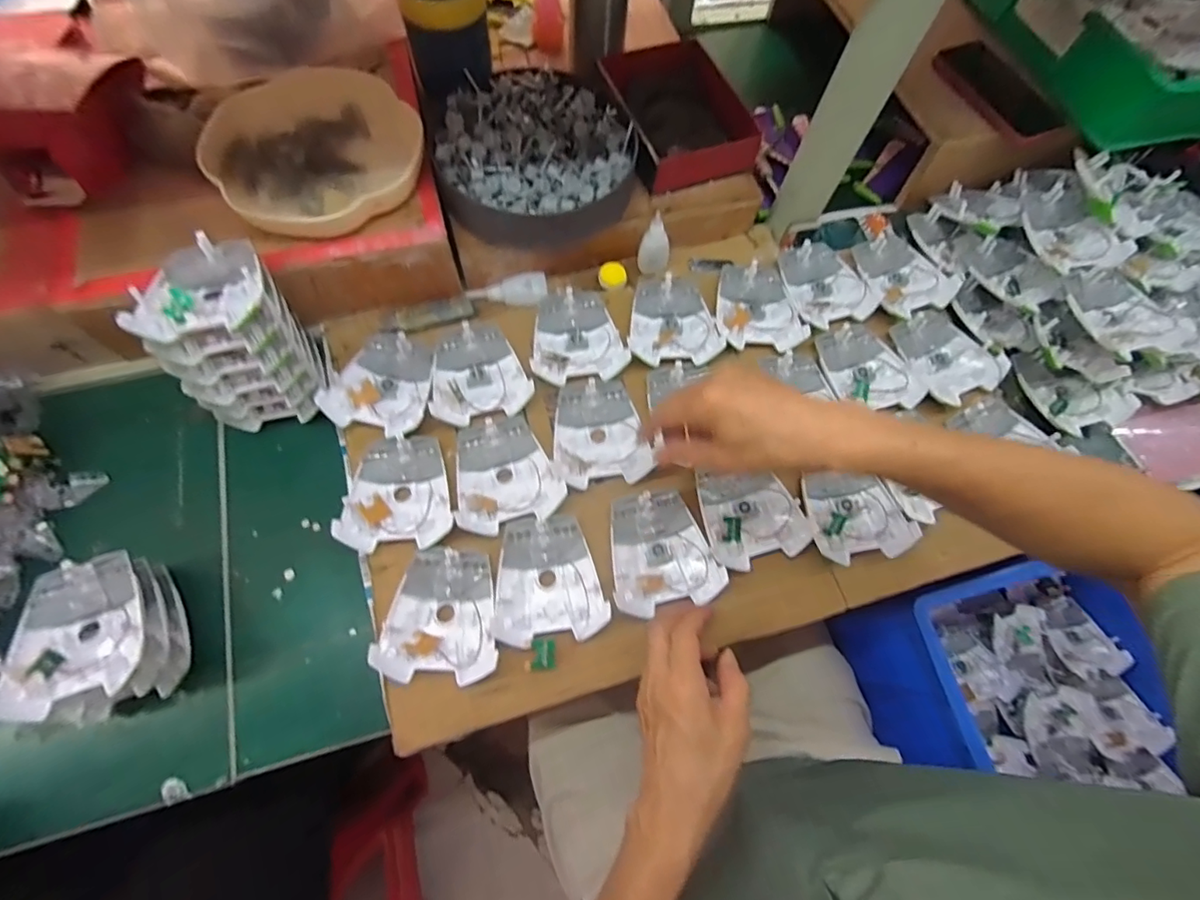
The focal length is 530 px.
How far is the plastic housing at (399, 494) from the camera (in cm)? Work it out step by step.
Opposite edges: (332, 522), (453, 521)
True size: about 11.5 cm
Size in the image = sqrt((453 - 332)^2 + (522 - 521)^2) = 121 px
Distance from the camera = focal length * true size / size in the image = 530 * 11.5 / 121 = 50.4 cm
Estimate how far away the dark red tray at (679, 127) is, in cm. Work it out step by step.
Opposite edges: (658, 45), (709, 181)
True size: about 16.7 cm
Size in the image = sqrt((709 - 658)^2 + (181 - 45)^2) = 145 px
Distance from the camera = focal length * true size / size in the image = 530 * 16.7 / 145 = 61.0 cm
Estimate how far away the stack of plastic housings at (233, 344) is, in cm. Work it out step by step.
Opposite edges: (164, 262), (315, 416)
True size: about 19.8 cm
Size in the image = sqrt((315 - 164)^2 + (416 - 262)^2) = 216 px
Distance from the camera = focal length * true size / size in the image = 530 * 19.8 / 216 = 48.6 cm
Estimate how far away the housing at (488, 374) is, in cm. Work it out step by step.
Opposite edges: (431, 383), (534, 383)
True size: about 10.7 cm
Size in the image = 534 - 431 = 103 px
Distance from the camera = focal length * true size / size in the image = 530 * 10.7 / 103 = 55.1 cm
